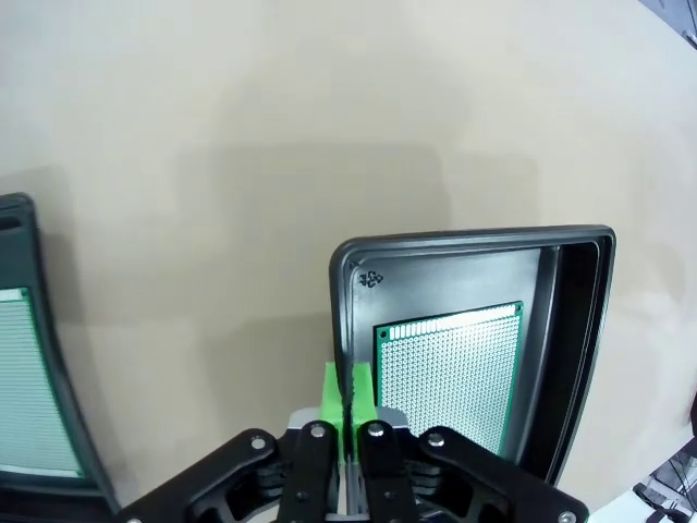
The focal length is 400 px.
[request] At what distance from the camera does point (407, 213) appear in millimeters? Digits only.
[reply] 214
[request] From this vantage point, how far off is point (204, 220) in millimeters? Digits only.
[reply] 183
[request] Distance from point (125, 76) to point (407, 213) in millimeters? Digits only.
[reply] 169
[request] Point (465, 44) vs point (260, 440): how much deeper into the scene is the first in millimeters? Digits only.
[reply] 102
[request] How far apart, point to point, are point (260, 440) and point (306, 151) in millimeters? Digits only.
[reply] 139
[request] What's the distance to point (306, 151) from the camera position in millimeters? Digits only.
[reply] 193
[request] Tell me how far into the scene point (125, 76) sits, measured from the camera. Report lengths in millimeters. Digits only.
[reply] 159
